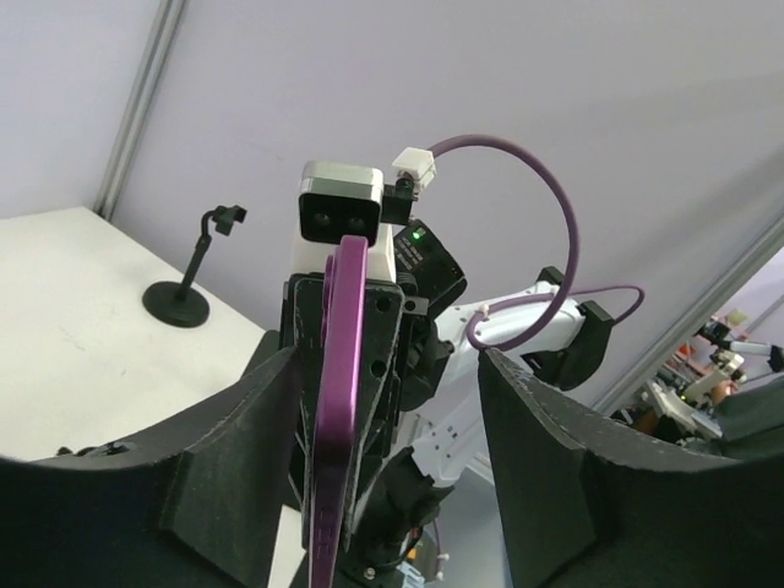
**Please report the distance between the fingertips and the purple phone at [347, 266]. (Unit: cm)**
3.8 centimetres

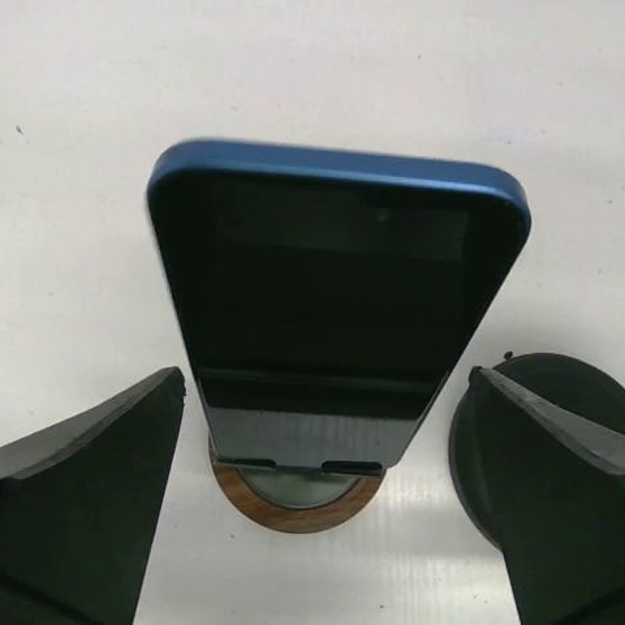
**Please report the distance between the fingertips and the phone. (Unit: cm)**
5.0 centimetres

